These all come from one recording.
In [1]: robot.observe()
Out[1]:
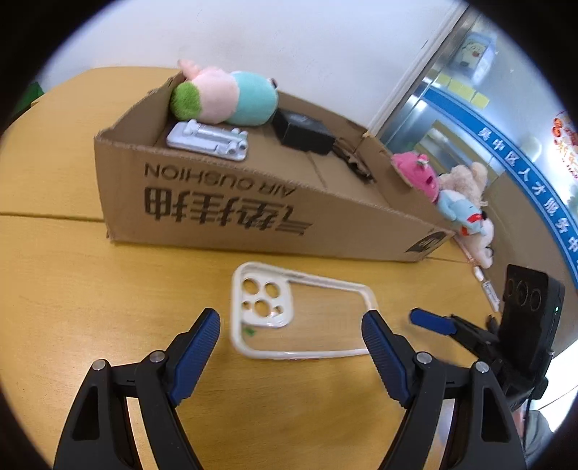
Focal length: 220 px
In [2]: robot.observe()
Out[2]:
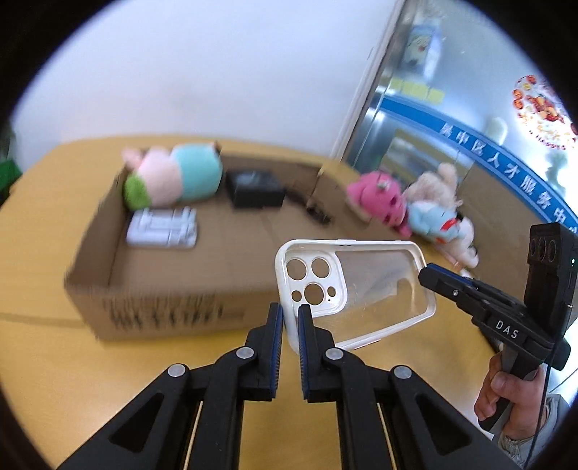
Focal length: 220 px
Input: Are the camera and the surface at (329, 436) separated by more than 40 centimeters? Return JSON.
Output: {"value": false}
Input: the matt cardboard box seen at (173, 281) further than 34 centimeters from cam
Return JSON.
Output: {"value": false}
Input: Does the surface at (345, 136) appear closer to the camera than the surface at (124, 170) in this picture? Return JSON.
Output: {"value": false}
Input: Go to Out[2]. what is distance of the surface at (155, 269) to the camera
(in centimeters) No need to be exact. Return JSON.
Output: {"value_cm": 25}
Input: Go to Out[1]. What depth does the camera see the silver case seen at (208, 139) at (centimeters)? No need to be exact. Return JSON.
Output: {"value_cm": 25}
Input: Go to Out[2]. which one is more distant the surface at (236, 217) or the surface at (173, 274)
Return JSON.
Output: {"value": "surface at (236, 217)"}
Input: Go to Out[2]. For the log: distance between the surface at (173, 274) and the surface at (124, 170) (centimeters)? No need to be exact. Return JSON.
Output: {"value_cm": 19}
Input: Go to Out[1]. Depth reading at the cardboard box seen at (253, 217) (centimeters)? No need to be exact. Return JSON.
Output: {"value_cm": 16}
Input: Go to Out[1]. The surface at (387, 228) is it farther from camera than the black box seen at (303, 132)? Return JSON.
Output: {"value": false}
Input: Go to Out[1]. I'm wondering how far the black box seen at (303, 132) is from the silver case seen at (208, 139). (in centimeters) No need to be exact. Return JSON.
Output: {"value_cm": 18}
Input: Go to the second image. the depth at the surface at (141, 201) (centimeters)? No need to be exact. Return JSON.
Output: {"value_cm": 28}
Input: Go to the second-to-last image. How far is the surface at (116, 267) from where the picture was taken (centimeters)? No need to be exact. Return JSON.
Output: {"value_cm": 13}
